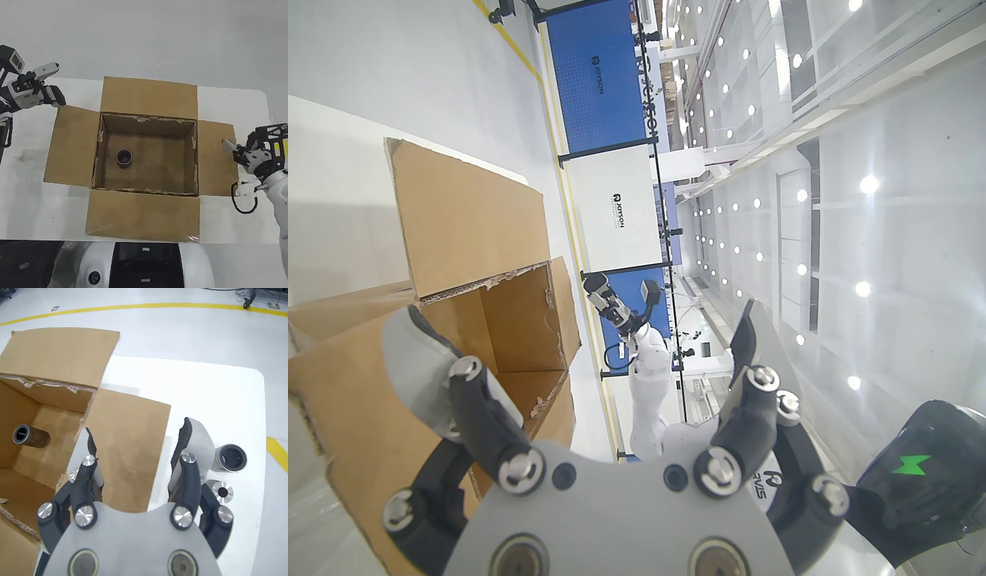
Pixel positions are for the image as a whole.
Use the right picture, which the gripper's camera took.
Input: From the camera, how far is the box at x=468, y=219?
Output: roughly 0.8 ft
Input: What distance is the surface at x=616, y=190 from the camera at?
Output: roughly 9.9 ft
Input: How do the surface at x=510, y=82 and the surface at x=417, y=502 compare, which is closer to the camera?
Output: the surface at x=417, y=502
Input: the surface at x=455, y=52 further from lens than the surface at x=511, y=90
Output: no
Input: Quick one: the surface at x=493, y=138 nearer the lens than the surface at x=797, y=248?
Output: yes
